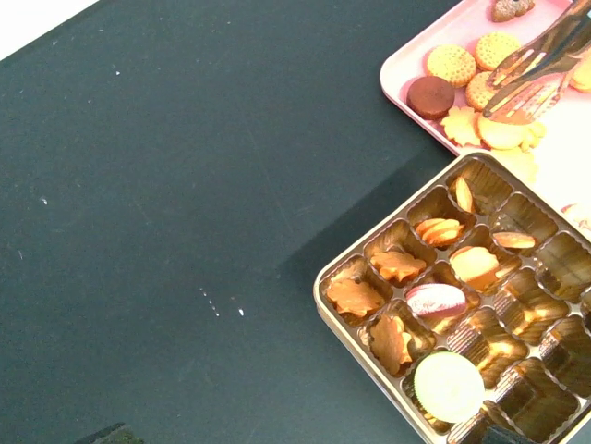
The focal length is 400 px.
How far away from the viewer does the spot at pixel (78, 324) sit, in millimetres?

Its depth is about 352 millimetres.

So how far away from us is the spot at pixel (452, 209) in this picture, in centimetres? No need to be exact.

That's 31 centimetres.

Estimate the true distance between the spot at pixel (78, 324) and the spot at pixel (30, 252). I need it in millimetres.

They're about 89 millimetres apart.

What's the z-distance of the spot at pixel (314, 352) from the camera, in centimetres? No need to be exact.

About 32 centimetres.

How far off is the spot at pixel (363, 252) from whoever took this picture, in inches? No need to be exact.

The depth is 12 inches.

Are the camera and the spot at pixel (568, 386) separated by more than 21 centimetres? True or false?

true

